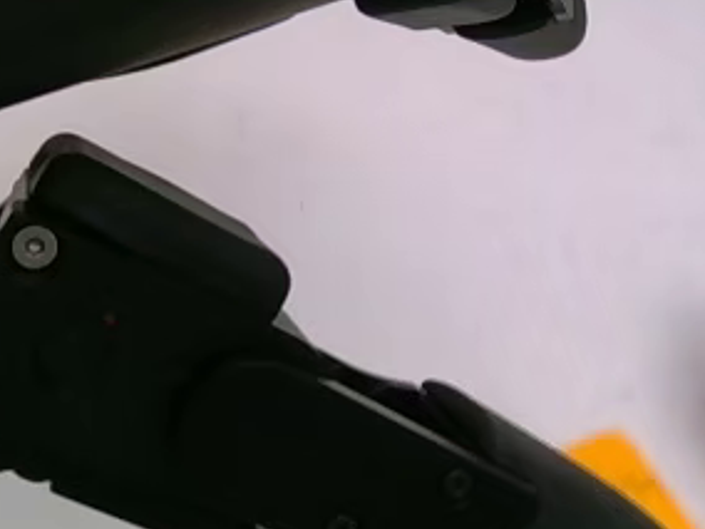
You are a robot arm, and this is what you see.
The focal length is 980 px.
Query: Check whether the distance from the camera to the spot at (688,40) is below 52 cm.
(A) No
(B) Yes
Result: B
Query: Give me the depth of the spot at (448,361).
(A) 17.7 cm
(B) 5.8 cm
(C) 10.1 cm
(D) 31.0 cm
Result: D
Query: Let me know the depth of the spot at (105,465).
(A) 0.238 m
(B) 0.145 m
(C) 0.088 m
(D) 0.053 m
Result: C
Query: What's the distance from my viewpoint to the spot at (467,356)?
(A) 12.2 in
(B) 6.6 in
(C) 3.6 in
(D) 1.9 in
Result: A
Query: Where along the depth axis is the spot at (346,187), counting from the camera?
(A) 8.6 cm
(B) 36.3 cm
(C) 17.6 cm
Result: B
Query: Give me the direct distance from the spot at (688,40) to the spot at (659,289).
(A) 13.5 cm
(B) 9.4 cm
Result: A
